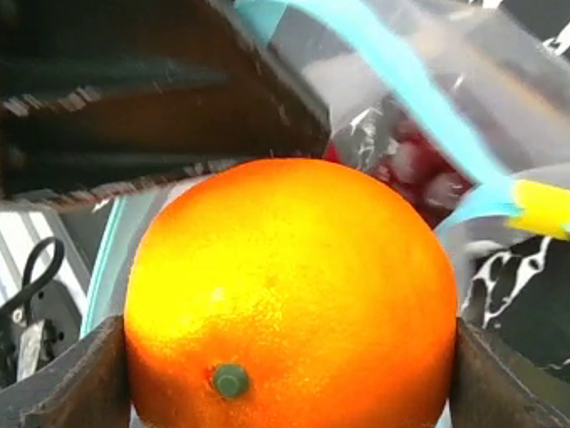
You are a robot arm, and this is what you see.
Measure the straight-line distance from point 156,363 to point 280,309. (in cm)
2.6cm
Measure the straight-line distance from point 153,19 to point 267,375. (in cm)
6.9cm
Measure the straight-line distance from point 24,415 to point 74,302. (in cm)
39.4cm
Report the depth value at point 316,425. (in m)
0.113m
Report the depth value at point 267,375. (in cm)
11.3cm
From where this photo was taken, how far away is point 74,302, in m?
0.466m
